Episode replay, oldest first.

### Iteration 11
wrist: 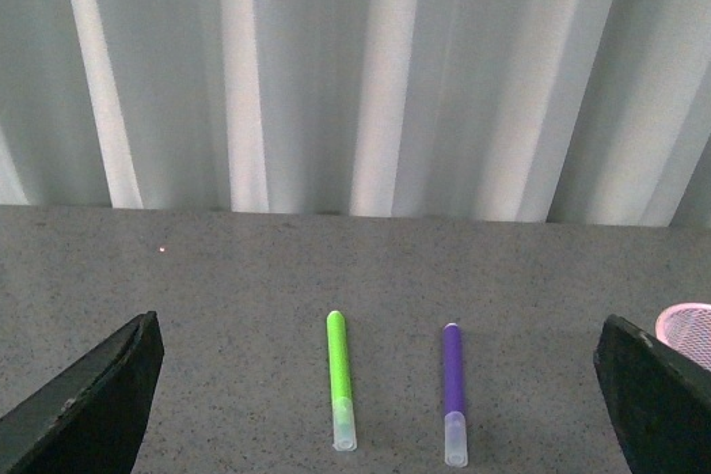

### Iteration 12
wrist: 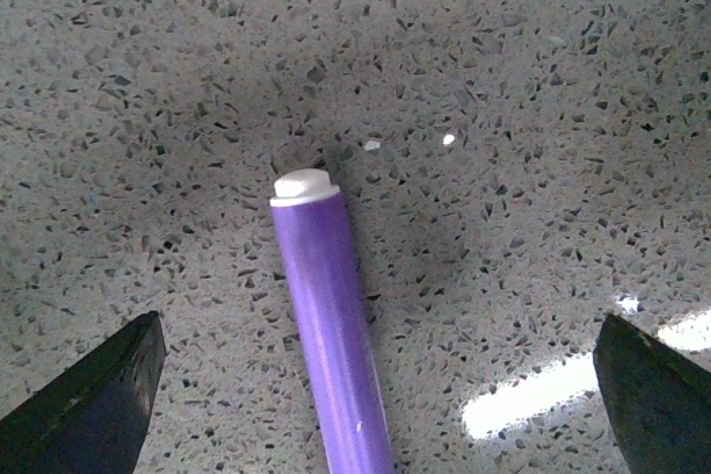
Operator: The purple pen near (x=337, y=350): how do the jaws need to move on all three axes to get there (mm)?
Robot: 6 mm to the left, 14 mm down and 11 mm forward
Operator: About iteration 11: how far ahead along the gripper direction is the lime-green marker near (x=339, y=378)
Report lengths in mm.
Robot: 233 mm
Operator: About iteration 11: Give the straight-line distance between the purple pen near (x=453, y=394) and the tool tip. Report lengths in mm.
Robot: 354 mm
